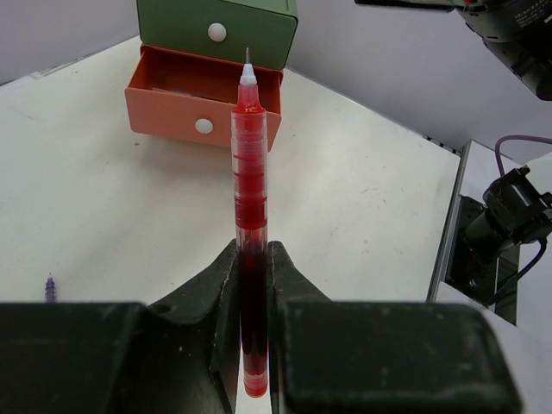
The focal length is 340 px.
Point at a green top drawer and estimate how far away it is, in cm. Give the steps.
Location: (261, 26)
Opposite edges: (141, 34), (293, 34)
Span in pixels = 293 − 141 = 152 px
Actual span ≈ 18.7 cm
Distance = focal length × actual span ÷ span in pixels = 340 × 18.7 ÷ 152 = 41.8 cm
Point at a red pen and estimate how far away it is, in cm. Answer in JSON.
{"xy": [250, 140], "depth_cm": 9.1}
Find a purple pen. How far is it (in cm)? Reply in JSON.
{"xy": [50, 285], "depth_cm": 36.4}
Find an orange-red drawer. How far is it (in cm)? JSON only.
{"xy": [198, 86], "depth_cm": 50.4}
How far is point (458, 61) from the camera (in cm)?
64.1
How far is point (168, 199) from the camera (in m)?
0.471
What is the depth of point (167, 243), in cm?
43.1
